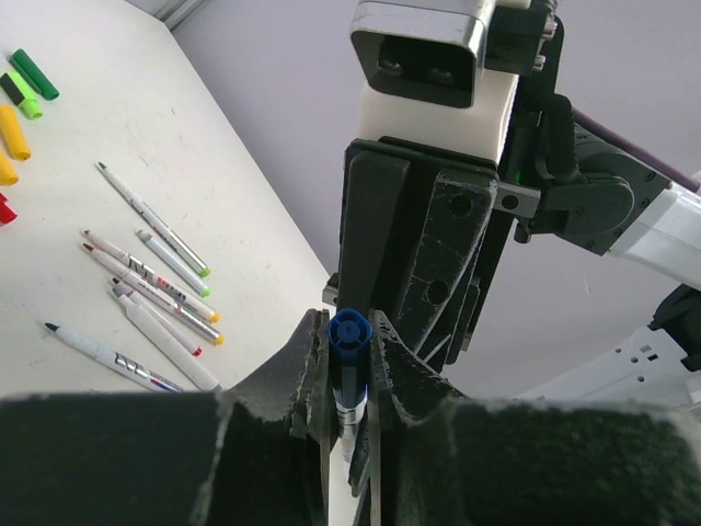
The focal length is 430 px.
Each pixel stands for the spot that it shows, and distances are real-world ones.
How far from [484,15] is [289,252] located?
0.530 meters

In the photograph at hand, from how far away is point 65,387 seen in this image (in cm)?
24.6

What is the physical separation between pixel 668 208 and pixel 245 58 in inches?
26.85

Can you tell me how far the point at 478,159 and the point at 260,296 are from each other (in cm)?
37.4

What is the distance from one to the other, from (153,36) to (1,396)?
1.964 ft

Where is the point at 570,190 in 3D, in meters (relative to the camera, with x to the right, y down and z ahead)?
(0.114, -0.040, 0.223)

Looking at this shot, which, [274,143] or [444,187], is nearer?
[444,187]

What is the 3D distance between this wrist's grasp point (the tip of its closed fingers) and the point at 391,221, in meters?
0.040

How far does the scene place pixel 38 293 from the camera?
263 mm

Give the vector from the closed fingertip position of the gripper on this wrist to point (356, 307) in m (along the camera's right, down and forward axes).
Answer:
(0.002, -0.002, 0.022)

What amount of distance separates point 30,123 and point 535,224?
377 mm

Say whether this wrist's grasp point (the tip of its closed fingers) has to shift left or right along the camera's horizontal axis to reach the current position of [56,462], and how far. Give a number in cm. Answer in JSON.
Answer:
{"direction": "left", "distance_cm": 2.2}

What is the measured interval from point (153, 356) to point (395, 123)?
252mm

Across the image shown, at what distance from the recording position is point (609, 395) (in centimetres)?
38.8

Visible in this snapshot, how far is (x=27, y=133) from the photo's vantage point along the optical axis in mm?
325

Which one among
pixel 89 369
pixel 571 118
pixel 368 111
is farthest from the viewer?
pixel 89 369

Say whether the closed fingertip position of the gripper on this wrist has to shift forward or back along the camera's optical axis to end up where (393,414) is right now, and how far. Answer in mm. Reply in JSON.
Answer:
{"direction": "back", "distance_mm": 87}

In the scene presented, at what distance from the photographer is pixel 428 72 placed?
0.140m

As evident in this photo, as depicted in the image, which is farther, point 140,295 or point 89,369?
point 140,295

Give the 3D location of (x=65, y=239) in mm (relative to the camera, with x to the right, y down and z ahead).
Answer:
(-203, -20, 301)

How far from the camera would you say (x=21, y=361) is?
23.3cm

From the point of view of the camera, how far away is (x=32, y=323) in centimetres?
24.9

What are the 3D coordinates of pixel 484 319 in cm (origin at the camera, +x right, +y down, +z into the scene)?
(22.4, 8.7, 72.0)

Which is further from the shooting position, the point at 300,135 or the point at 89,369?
the point at 300,135

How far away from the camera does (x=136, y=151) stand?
1.429 ft

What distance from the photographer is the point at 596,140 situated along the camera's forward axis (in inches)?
9.32

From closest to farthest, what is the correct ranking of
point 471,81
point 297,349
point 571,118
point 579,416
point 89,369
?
point 579,416
point 297,349
point 471,81
point 571,118
point 89,369
